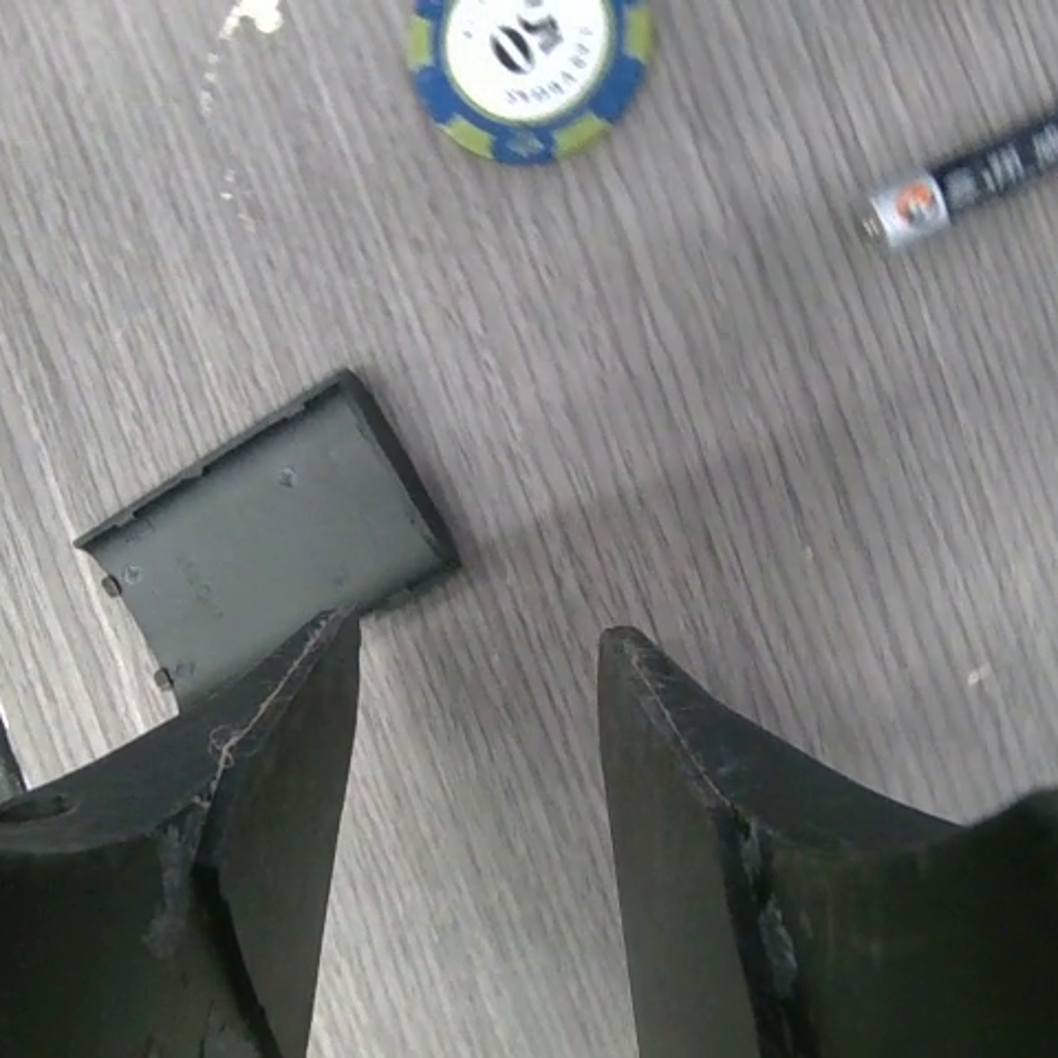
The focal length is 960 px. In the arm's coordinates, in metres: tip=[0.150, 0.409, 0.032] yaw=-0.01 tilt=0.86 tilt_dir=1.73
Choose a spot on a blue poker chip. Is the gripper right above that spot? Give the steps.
Blue poker chip: at (523, 65)
Going straight down, the gripper lands at: (494, 625)
Gap right in the picture ≈ 0.007 m
Gap up in the picture ≈ 0.093 m
Picture right, in the arm's axes = (cos(yaw), sin(yaw)) = (cos(-0.01), sin(-0.01)) = (1.000, -0.010)
Picture up, in the arm's axes = (-sin(yaw), cos(yaw)) = (0.010, 1.000)
Move = gap right × picture right + gap up × picture up = 0.007 × (1.000, -0.010) + 0.093 × (0.010, 1.000) = (0.008, 0.093) m
Target = tip + move = (0.150, 0.409) + (0.008, 0.093) = (0.158, 0.502) m
Length of the move = √(0.008² + 0.093²) = 0.093 m
Lined up (within 0.02 m)? 0.093 ≥ 0.02, so no
